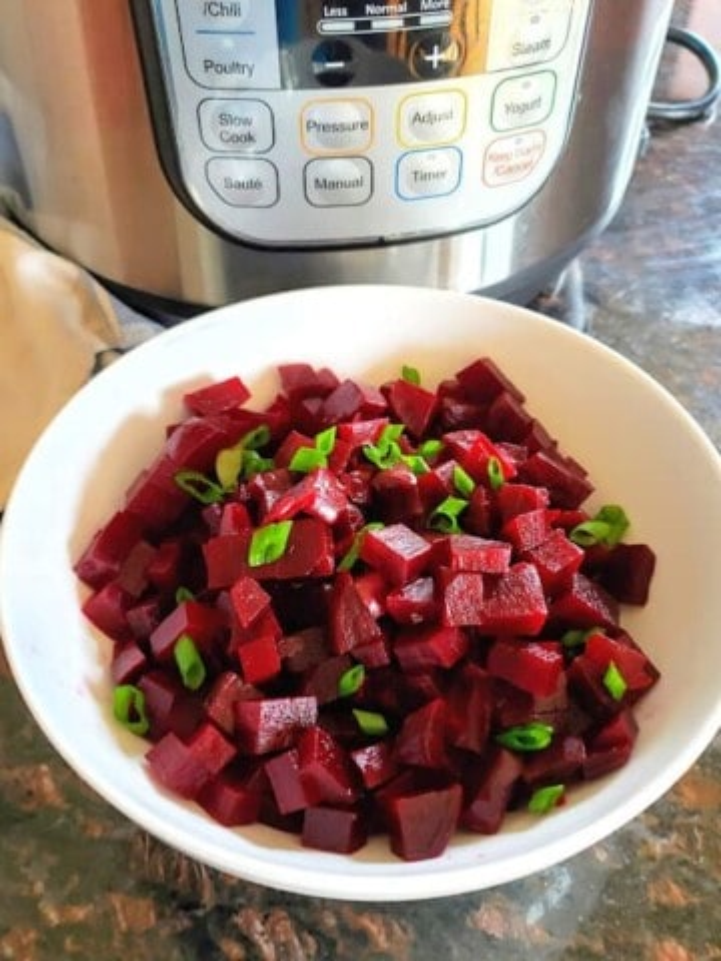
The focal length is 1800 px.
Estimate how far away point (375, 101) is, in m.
0.527
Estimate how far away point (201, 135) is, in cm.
53.6
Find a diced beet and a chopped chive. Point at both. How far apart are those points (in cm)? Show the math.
Diced beet: at (491, 791), depth ~ 46.6 cm
Chopped chive: at (601, 527), depth ~ 53.3 cm
Gap in the image plane ~ 7.6 cm
Depth gap = 53.3 - 46.6 = 6.7 cm
Distance = sqrt(gap in the image plane**2 + depth gap**2) = sqrt(7.6**2 + 6.7**2) = 10.1 cm
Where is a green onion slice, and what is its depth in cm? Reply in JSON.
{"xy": [527, 737], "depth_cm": 47.7}
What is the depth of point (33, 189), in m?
0.585
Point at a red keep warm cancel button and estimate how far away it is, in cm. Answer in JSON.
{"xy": [513, 157], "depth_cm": 55.6}
